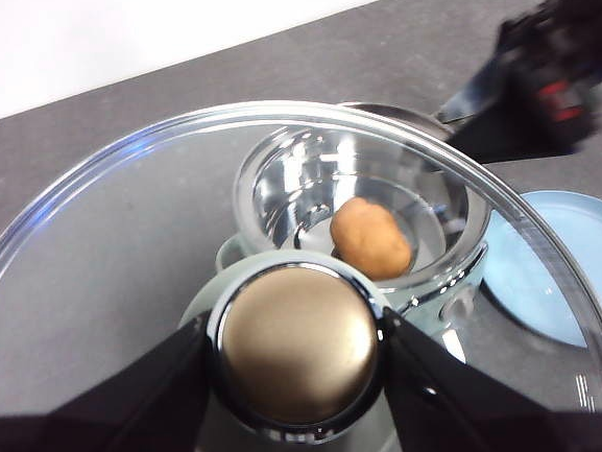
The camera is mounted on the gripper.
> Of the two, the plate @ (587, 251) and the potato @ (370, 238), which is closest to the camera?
The potato
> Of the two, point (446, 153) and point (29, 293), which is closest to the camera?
Point (446, 153)
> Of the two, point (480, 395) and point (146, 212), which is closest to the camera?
Point (480, 395)
